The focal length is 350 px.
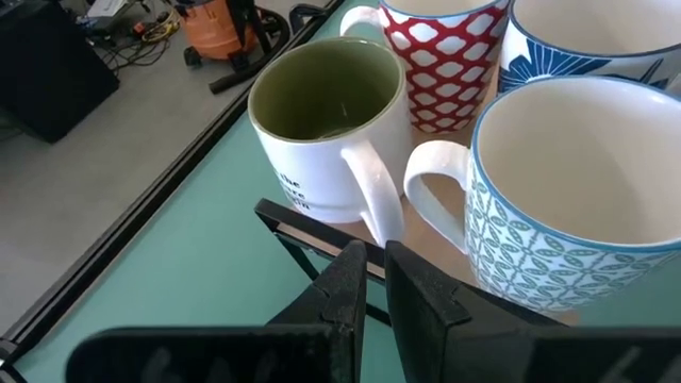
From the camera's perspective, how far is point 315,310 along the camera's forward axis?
63 mm

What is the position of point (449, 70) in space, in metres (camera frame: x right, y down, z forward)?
(0.066, -0.077, 0.215)

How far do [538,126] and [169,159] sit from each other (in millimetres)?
1923

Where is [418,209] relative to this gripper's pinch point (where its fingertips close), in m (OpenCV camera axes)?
(0.028, -0.012, 0.065)

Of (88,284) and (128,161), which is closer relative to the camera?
(88,284)

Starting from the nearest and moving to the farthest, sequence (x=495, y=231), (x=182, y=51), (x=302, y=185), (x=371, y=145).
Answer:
1. (x=495, y=231)
2. (x=371, y=145)
3. (x=302, y=185)
4. (x=182, y=51)

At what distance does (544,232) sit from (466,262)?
90mm

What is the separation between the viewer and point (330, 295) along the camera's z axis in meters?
0.07

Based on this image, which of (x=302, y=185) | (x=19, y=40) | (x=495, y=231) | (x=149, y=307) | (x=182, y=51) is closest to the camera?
(x=495, y=231)

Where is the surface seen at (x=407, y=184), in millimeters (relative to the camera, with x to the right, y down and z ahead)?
(29, -5, 160)

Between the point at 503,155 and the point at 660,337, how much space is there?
126mm

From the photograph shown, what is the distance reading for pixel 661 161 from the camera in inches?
5.39

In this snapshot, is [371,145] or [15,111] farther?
[15,111]

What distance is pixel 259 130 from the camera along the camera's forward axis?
0.20 metres

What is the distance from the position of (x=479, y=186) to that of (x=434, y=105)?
0.13 metres

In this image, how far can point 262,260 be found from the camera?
41.4cm

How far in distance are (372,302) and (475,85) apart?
0.23 meters

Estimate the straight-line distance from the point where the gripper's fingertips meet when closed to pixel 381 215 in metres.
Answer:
0.07

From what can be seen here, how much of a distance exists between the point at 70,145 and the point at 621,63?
2587 millimetres

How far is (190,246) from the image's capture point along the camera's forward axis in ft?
1.46

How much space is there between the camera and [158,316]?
39.9cm

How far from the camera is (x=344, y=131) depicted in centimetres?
26.3

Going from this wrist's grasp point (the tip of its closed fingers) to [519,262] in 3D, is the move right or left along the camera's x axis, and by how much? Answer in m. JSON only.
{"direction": "right", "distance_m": 0.060}

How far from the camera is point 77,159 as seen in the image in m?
1.95

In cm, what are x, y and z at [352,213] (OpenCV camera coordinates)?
(0.6, 1.2, 22.7)

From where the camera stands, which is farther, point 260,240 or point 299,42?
point 299,42

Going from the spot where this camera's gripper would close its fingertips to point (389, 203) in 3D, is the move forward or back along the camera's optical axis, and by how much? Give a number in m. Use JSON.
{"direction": "forward", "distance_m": 0.064}
